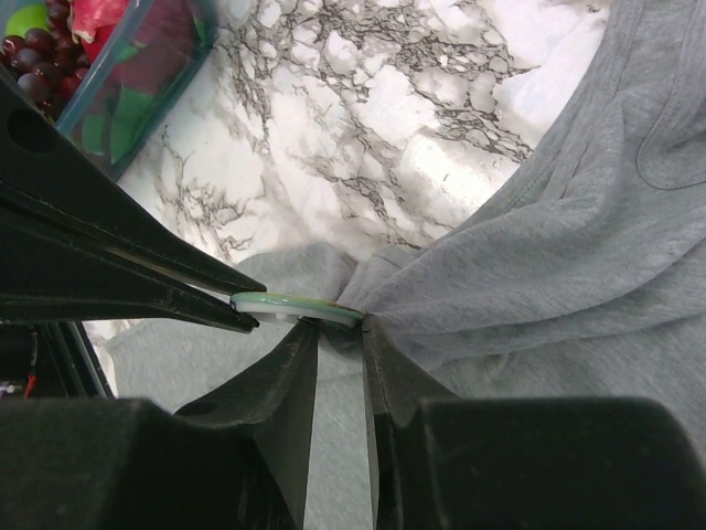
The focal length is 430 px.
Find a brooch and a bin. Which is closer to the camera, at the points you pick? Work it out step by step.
Brooch: pixel (297, 306), depth ≈ 13.0 cm
Bin: pixel (137, 73), depth ≈ 36.1 cm
Compare the depths: 13.0 < 36.1
Closer to the camera: brooch
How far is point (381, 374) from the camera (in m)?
0.091
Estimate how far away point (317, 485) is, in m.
0.277
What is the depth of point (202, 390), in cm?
34.1
